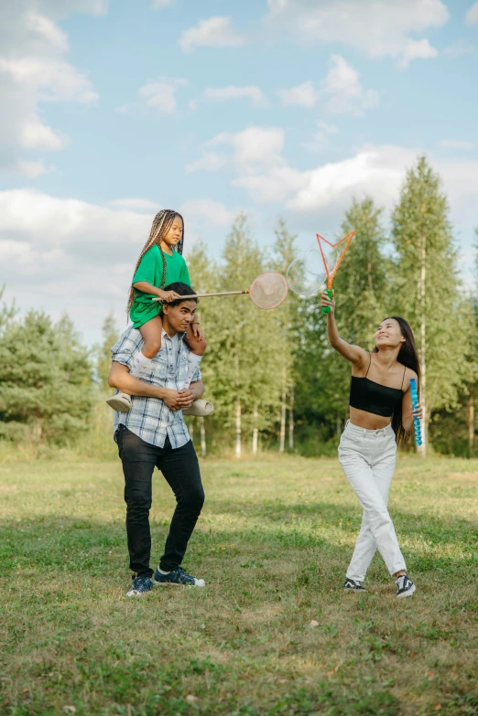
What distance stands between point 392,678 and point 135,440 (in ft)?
9.81

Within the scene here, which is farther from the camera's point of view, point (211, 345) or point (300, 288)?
point (211, 345)

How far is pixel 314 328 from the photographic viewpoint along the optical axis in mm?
34719

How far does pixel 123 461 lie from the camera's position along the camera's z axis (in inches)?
245

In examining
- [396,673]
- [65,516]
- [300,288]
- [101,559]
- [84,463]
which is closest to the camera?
[396,673]

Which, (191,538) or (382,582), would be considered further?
(191,538)

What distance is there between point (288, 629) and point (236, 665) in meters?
0.80

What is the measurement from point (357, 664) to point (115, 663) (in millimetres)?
1497

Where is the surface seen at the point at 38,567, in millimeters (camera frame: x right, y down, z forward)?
(-2142, 2245, 7410)

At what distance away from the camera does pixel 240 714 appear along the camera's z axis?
3.62m

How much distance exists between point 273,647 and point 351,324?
26.3 meters

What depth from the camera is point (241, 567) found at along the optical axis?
7238 mm

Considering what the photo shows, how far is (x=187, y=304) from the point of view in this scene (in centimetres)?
621

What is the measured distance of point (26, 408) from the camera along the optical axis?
91.1 ft

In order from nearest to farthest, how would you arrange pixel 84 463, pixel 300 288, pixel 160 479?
pixel 300 288 → pixel 160 479 → pixel 84 463

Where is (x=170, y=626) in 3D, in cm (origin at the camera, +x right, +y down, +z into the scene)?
(-50, 199, 512)

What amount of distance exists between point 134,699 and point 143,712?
23 cm

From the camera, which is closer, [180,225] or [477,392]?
[180,225]

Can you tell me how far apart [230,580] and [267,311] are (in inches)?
927

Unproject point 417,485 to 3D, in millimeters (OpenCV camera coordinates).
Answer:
(3890, 2780, 15117)

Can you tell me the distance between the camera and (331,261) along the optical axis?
6.52 meters

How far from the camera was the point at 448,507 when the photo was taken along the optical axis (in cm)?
1134

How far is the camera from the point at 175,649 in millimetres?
4598
